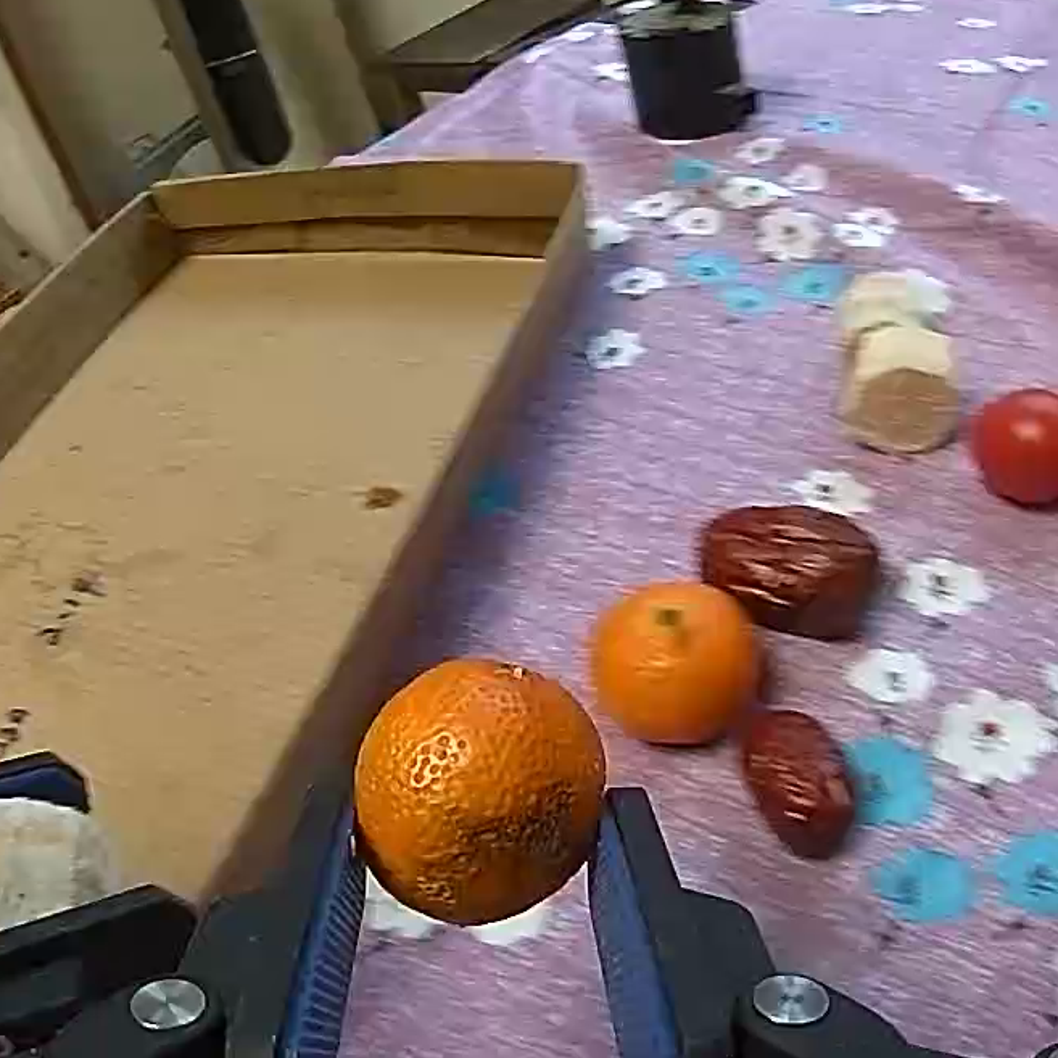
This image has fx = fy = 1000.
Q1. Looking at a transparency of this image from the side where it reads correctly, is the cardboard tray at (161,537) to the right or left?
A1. Left

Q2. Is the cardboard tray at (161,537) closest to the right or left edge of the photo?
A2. Left

